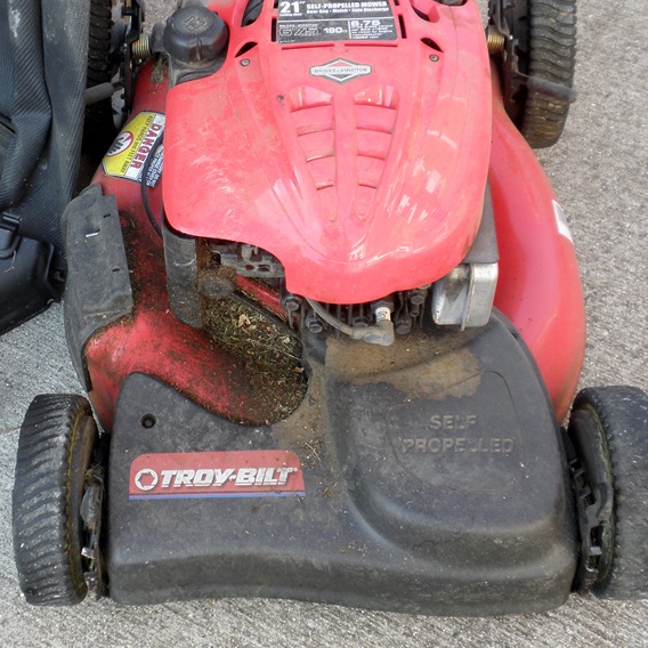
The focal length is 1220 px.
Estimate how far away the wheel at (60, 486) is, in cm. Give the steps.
Edge pixels: (59, 393), (46, 605)
Real span ~ 20.9 cm
Apparent span = sqrt((59 - 46)**2 + (605 - 393)**2) = 212 px
Depth = focal length * real span / apparent span = 1220 * 20.9 / 212 = 120.3 cm
